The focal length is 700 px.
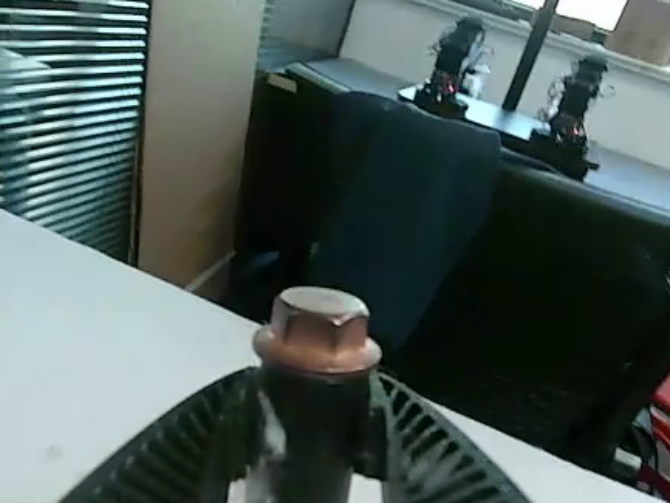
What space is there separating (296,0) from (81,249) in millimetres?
1331

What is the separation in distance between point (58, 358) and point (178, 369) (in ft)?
0.282

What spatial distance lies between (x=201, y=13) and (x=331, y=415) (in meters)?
1.300

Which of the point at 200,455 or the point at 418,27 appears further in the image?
the point at 418,27

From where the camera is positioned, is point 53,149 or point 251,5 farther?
point 251,5

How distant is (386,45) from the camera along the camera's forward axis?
2.166 meters

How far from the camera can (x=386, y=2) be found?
2137 mm

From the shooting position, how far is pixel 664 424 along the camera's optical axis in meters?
1.333

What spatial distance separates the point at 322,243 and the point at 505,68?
162.8 cm

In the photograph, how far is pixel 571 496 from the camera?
0.522 meters

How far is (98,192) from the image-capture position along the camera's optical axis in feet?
4.153

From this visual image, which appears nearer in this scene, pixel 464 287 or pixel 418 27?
pixel 464 287

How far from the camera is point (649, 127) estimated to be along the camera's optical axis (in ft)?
6.527

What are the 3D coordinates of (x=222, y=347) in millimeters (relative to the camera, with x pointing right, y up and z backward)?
(-93, -79, -574)

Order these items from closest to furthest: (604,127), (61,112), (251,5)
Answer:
(61,112) < (251,5) < (604,127)

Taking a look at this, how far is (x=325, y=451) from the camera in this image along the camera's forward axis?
0.398ft

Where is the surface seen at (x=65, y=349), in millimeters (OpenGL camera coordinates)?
(-199, -72, -514)

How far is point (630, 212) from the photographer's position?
1.909 feet

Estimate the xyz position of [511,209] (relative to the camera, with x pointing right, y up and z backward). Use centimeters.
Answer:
(15.2, 3.6, -60.3)

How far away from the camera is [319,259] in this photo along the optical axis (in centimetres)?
61.2

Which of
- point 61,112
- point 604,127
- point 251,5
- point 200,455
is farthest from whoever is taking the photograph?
point 604,127

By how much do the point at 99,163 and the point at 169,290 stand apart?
68.5 centimetres

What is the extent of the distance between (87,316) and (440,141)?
322 millimetres
